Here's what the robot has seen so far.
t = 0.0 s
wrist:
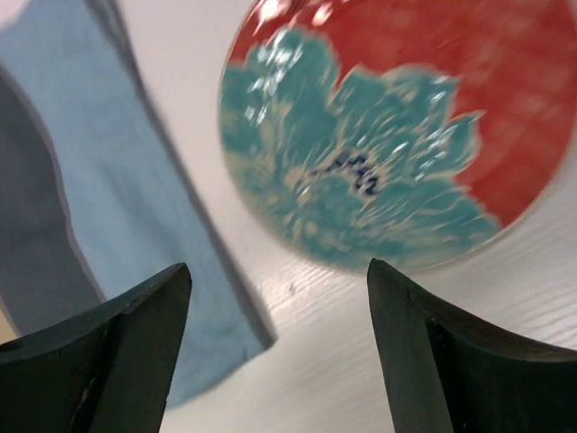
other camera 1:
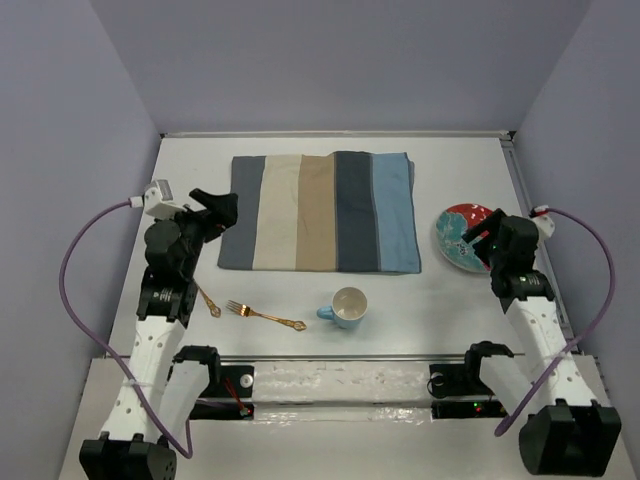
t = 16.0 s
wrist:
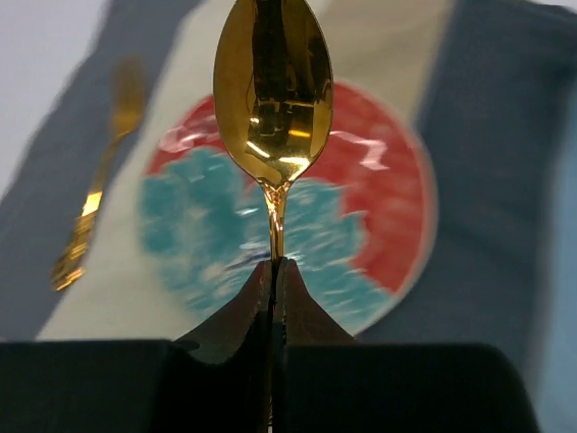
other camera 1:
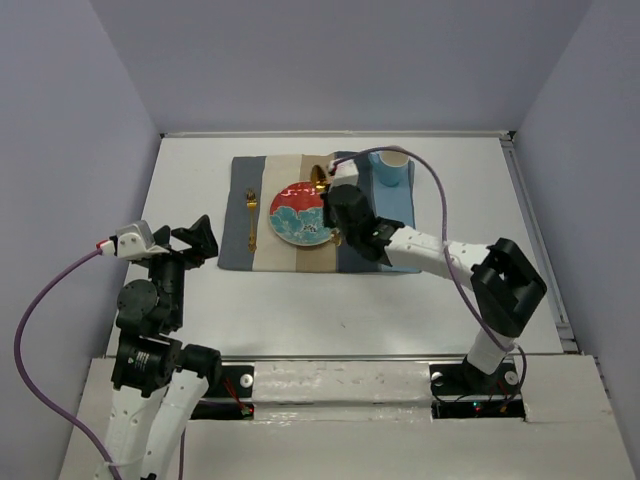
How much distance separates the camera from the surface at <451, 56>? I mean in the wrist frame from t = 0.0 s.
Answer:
~0.233 meters.
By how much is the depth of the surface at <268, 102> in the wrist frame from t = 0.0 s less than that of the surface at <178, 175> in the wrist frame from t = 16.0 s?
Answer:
0.045 meters.
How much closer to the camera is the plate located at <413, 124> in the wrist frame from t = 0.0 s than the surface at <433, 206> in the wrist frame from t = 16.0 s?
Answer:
0.051 meters.
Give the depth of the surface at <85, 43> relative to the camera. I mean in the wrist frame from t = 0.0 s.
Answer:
~0.366 meters.
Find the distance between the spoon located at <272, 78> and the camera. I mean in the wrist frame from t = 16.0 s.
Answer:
~0.134 meters.
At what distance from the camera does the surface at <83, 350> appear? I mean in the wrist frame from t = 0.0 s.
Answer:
~0.077 meters.
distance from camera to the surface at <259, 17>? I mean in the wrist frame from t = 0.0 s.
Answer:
~0.268 meters.
